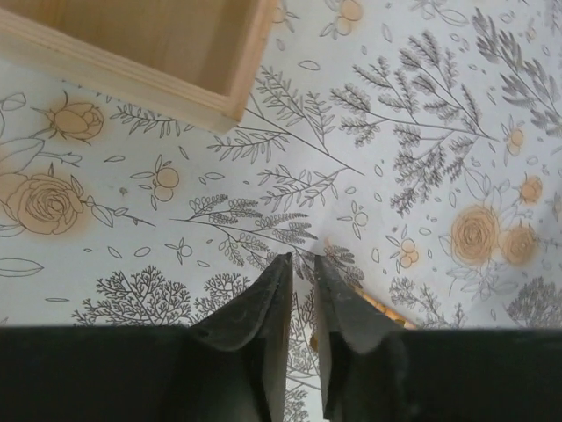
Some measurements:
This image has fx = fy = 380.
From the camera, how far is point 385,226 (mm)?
220 mm
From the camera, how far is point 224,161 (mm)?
191 mm
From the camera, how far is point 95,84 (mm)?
157 mm
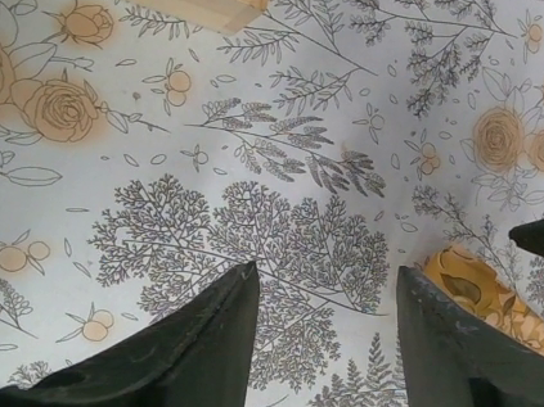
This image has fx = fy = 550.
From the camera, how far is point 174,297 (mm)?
271 mm
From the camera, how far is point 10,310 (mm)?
249 mm
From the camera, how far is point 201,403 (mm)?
83 mm
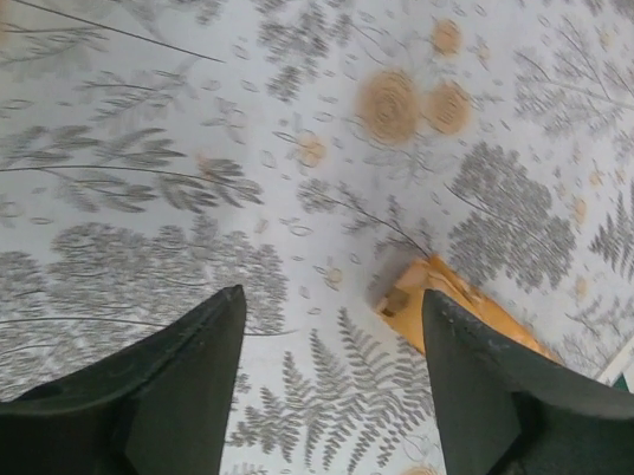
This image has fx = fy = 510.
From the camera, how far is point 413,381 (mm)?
304 mm
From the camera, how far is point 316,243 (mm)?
260 mm
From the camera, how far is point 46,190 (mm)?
202 mm
